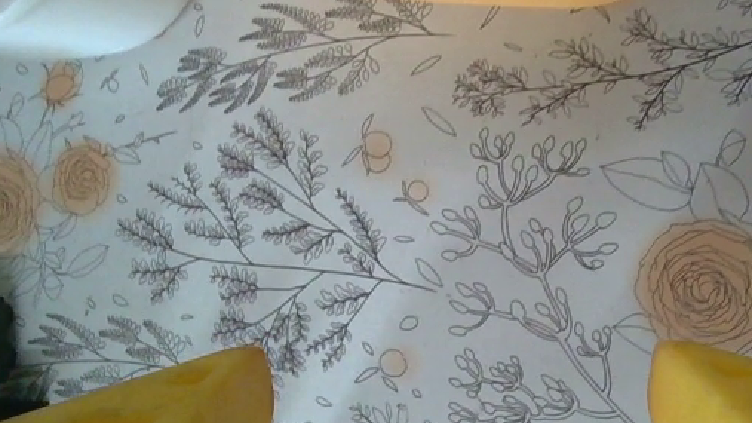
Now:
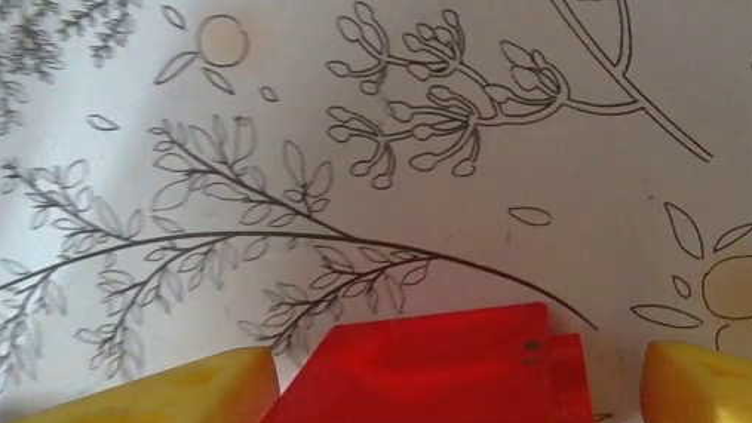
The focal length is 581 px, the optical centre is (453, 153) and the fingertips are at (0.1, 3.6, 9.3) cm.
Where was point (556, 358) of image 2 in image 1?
out of view
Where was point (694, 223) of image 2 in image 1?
out of view
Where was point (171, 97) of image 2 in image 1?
[363, 390]
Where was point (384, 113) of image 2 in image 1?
[479, 408]
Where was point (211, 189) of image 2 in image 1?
out of view
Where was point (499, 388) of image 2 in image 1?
out of view
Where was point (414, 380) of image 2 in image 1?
out of view
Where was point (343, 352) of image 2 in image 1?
out of view
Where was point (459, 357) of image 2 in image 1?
out of view
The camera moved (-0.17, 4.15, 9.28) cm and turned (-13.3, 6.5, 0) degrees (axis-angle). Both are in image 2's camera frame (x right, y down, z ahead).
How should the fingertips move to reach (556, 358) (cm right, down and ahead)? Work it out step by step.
Match in image 1: out of view, so can't triangulate
Depth by eye ~ 8.6 cm
Right of the camera = (x - centre x) * depth / focal length = (556 - 453) * 8.6 / 581 = 1.5 cm
Down from the camera = (y - centre y) * depth / focal length = (358 - 153) * 8.6 / 581 = 3.0 cm
From the fingertips = (right, down, depth) - fingertips = (1.5, 3.0, 8.6) - (0.1, 3.6, 9.3) = (1.4, -0.6, -0.7) cm
Between the fingers? yes
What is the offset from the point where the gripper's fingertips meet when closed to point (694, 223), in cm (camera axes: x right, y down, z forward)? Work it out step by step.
Match in image 1: out of view, so can't triangulate
Depth by eye ~ 9.1 cm
Right of the camera = (x - centre x) * depth / focal length = (694 - 453) * 9.1 / 581 = 3.8 cm
Down from the camera = (y - centre y) * depth / focal length = (223 - 153) * 9.1 / 581 = 1.1 cm
From the fingertips = (right, down, depth) - fingertips = (3.8, 1.1, 9.1) - (0.1, 3.6, 9.3) = (3.7, -2.5, -0.2) cm
Between the fingers? no
